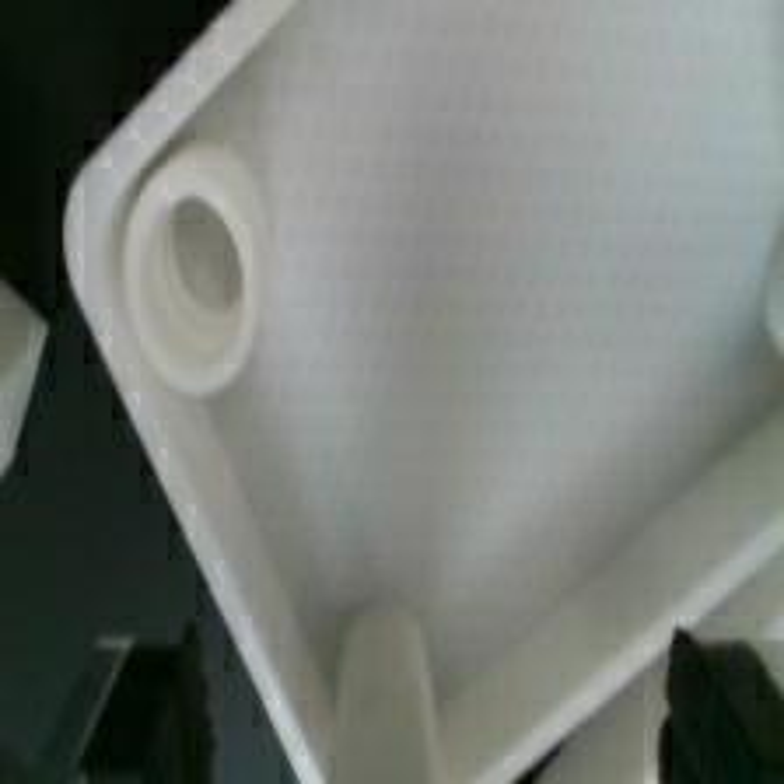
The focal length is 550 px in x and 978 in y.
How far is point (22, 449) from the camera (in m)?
0.178
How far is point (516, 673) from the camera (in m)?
0.201
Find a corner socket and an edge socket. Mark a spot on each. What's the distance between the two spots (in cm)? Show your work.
Corner socket: pixel (194, 281), depth ≈ 16.7 cm
Edge socket: pixel (386, 666), depth ≈ 18.1 cm
Offset across the image ≈ 9.0 cm
Depth offset = 18.1 − 16.7 = 1.4 cm
Total distance = √(offset across the image² + depth offset²) = √(9.0² + 1.4²) = 9.1 cm
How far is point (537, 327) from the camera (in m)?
0.180
